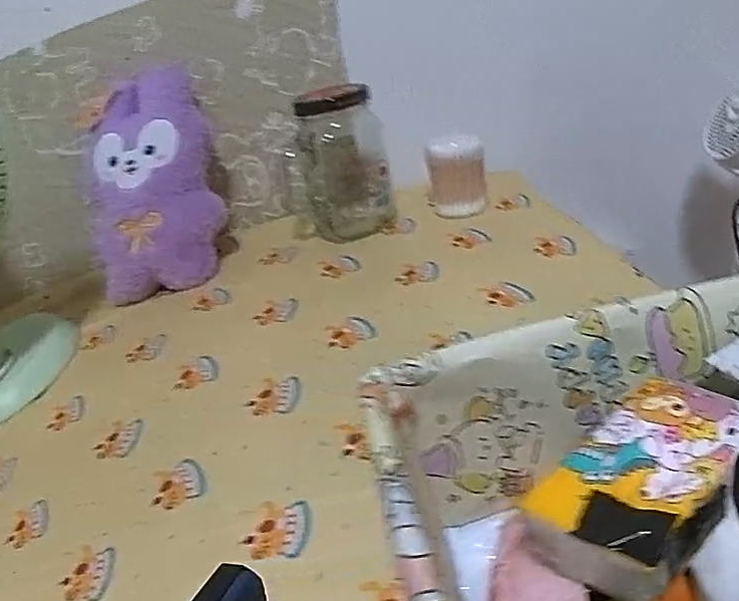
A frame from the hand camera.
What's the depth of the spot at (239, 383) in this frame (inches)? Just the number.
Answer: 16.7
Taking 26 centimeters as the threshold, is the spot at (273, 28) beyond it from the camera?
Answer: Yes.
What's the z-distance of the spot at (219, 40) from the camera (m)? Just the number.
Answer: 0.608
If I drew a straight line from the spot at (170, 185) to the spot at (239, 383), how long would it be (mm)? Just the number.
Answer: 239
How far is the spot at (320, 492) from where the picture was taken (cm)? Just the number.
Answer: 31.6
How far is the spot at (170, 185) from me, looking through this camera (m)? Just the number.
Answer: 0.564
